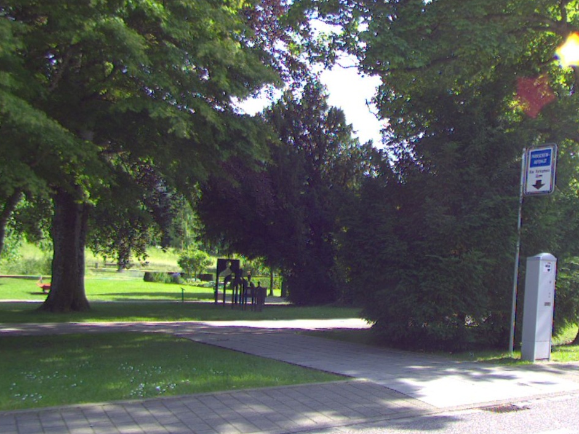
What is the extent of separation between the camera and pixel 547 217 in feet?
35.5

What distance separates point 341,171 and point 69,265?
1842 cm

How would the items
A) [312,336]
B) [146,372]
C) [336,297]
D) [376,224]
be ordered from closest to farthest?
[146,372] < [376,224] < [312,336] < [336,297]

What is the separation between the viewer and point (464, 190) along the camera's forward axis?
1113 cm

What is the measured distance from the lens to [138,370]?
775 cm

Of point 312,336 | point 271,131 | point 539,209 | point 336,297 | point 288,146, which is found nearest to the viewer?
point 271,131

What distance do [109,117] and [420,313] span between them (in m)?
6.09

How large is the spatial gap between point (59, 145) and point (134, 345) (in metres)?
4.07

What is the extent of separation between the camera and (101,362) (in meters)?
8.48

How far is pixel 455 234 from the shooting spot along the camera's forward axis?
10.7 meters

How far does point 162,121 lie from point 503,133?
6.03 meters

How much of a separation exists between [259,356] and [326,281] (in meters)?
22.6

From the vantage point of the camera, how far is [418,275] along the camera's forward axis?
1095 cm

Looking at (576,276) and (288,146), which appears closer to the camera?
(576,276)

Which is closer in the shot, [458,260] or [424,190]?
[458,260]

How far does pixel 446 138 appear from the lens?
10.1 meters

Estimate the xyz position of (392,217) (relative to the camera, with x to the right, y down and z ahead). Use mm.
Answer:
(1977, 21, 11569)

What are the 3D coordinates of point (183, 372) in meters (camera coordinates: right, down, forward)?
(-1.34, 1.90, 7.60)

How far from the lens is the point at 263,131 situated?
34.2ft

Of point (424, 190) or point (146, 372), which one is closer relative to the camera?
point (146, 372)

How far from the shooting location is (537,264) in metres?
9.96

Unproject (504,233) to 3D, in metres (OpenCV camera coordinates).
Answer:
(3.72, 0.27, 10.37)

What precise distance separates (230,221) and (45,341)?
74.3ft
